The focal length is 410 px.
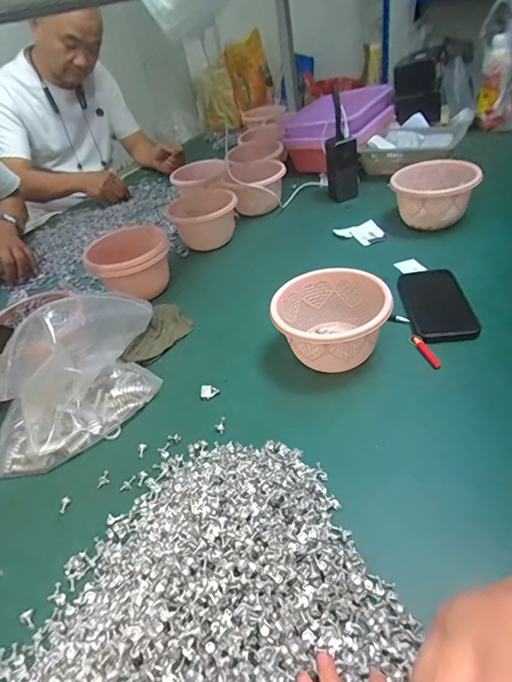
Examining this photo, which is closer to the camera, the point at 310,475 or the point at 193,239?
the point at 310,475

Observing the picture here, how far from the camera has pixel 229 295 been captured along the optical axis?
750 mm

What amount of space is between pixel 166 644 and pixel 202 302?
54.3 centimetres

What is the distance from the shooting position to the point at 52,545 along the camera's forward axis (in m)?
0.430

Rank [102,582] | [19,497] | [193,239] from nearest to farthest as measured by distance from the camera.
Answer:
[102,582], [19,497], [193,239]

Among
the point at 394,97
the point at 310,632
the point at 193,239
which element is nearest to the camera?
the point at 310,632

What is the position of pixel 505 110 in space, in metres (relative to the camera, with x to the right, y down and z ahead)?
(0.627, -0.579, 1.039)

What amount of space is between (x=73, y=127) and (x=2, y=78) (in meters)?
0.203

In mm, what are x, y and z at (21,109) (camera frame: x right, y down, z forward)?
(-676, -667, 1189)

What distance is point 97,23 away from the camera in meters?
1.061

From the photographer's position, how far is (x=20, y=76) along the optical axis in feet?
3.840

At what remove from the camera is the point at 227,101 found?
2.484 metres

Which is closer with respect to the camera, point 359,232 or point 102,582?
point 102,582

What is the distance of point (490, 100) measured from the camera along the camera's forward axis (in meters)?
1.038

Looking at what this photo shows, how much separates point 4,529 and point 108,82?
1317 mm

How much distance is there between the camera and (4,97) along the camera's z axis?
116.1cm

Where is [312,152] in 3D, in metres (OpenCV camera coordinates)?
(0.144, -0.480, 1.056)

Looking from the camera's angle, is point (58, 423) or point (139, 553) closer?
point (139, 553)

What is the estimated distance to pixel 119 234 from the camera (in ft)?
2.379

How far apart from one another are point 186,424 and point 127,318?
0.544ft

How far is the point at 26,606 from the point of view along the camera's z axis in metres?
0.384

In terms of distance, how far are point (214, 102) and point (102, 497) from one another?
8.613 feet

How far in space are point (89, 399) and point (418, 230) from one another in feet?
2.139
